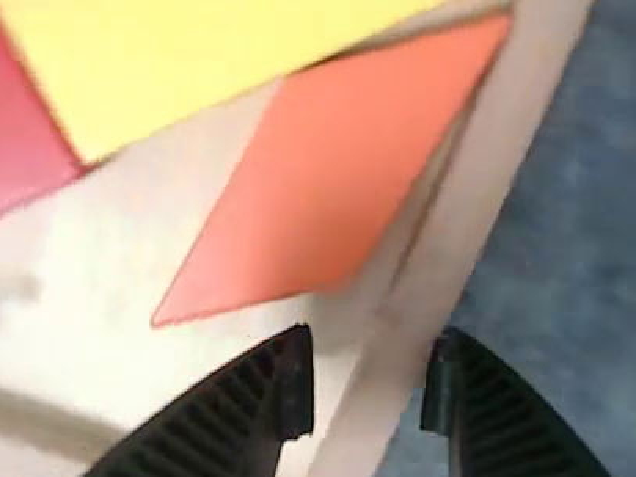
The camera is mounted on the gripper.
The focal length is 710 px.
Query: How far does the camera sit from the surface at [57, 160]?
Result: 120 millimeters
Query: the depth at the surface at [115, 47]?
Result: 116 millimeters
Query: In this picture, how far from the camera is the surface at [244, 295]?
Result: 126 millimeters
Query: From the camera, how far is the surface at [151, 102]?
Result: 118 millimeters
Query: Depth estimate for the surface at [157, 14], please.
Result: 115 millimeters
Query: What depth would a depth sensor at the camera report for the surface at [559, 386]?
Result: 130 millimeters
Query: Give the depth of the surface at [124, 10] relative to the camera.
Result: 115 millimeters
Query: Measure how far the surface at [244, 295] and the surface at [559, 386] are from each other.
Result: 60 millimeters
